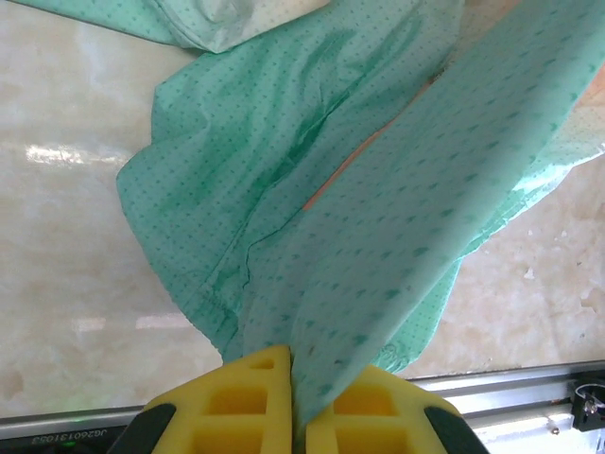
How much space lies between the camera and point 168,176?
0.763 feet

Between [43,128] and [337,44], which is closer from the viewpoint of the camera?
[43,128]

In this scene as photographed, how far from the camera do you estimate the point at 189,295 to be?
0.244 meters

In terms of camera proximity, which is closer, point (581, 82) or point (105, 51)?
point (581, 82)

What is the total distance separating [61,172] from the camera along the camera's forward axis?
0.227 meters

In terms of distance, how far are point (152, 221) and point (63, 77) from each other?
10.0cm

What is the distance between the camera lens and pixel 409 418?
6.1 cm

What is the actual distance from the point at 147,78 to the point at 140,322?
0.531 feet

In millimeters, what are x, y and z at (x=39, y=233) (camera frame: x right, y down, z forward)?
(-159, 2, 228)

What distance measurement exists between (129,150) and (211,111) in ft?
0.192

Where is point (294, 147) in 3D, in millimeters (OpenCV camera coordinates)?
(-1, -56, 253)

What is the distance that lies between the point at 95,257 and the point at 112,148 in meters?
0.071

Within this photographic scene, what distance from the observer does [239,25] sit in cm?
23.0

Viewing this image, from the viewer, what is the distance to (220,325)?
0.799 ft

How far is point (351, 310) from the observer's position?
2.85 inches

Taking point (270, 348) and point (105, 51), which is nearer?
point (270, 348)

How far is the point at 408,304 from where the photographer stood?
6.4 centimetres

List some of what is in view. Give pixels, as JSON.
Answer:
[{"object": "cloth", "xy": [378, 189]}]
